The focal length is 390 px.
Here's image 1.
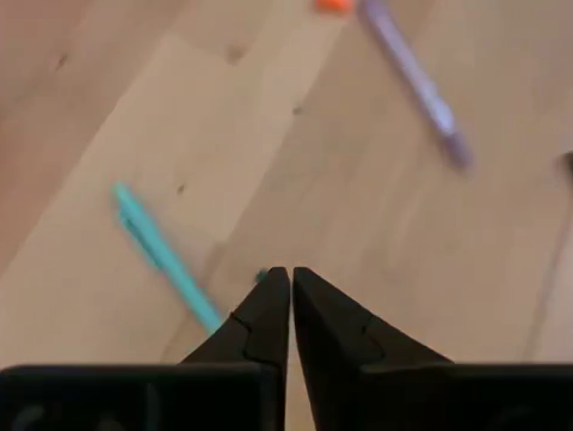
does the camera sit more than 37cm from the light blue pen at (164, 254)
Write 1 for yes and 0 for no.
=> 0
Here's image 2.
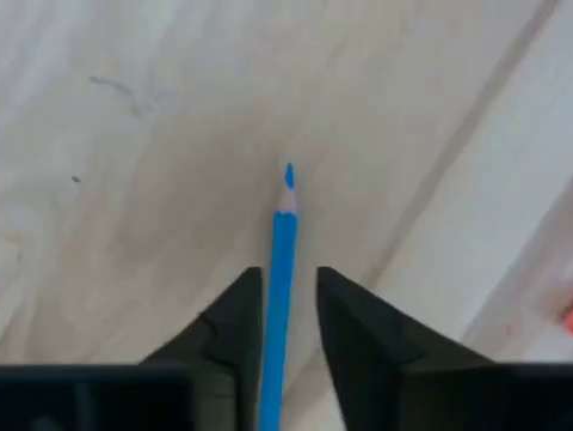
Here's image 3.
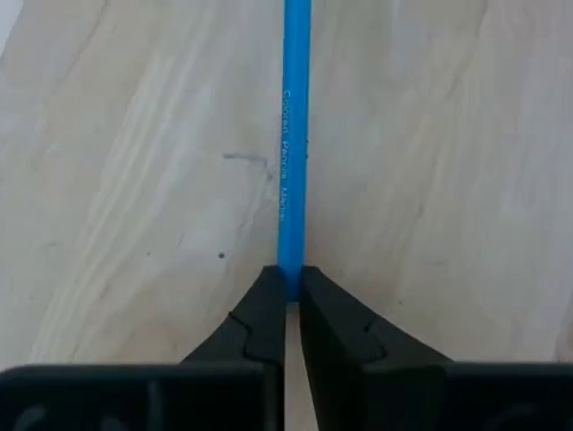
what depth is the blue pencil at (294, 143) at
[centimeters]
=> 10.2cm
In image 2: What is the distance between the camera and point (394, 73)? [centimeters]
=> 12.1cm
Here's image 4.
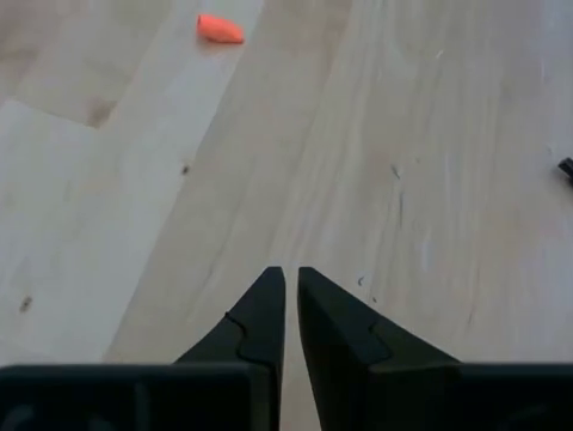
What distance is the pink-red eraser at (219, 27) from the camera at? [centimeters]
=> 19.9cm
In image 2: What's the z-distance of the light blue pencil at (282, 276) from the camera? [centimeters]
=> 12.5cm
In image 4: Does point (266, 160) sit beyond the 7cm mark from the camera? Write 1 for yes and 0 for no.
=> 1
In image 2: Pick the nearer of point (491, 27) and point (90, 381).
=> point (90, 381)
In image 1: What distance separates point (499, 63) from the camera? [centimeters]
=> 27.9cm
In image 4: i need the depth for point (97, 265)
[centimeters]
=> 15.3cm
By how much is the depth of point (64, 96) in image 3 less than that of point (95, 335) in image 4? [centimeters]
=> 3.4cm
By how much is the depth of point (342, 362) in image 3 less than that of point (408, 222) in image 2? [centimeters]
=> 6.7cm
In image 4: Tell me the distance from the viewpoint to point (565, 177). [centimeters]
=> 20.9cm
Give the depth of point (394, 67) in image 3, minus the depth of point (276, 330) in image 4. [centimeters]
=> 4.1cm
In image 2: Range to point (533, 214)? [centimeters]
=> 14.1cm
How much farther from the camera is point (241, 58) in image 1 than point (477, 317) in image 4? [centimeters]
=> 6.0cm
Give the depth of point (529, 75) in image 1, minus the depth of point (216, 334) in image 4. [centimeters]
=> 21.7cm
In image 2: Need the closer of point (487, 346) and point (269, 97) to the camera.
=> point (269, 97)
